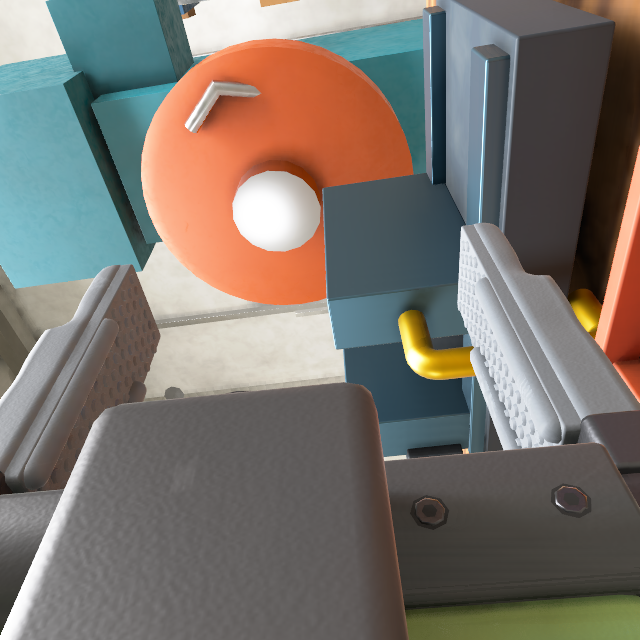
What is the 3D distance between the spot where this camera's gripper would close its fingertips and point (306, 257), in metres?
1.607

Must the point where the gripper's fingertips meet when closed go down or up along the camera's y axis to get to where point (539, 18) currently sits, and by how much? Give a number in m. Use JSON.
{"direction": "up", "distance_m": 0.159}

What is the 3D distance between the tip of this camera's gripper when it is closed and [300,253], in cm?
159.8

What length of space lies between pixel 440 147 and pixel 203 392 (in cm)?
705.3

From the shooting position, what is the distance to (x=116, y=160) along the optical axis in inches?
70.66

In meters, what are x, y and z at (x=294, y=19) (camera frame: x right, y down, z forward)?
(-0.220, -2.592, 4.474)

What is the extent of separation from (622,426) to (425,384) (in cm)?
41.0

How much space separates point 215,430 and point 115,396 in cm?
8.9

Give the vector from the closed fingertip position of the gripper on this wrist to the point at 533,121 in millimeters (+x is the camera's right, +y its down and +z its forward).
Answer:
(126, -101, 133)

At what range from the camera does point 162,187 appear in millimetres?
1603

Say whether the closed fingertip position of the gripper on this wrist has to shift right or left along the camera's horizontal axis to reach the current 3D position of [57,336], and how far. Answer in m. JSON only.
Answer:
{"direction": "left", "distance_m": 0.057}

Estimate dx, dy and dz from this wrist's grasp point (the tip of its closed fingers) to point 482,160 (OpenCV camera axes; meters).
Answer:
(0.104, -0.085, 0.155)

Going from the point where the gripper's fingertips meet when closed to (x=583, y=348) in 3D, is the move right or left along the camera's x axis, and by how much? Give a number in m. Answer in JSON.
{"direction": "right", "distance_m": 0.057}

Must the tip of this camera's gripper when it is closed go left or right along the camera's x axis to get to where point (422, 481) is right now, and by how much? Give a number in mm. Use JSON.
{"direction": "right", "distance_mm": 20}

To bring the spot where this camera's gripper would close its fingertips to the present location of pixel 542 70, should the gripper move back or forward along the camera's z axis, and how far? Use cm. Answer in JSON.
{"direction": "forward", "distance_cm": 11.7}

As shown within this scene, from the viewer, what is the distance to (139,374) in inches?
5.83

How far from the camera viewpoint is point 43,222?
1867mm

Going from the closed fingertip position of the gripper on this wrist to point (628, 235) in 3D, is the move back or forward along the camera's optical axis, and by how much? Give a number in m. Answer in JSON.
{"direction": "forward", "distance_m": 0.088}

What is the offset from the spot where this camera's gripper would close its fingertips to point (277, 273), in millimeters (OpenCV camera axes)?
(-141, -150, 1636)

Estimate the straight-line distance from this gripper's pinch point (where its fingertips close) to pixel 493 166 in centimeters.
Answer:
20.9
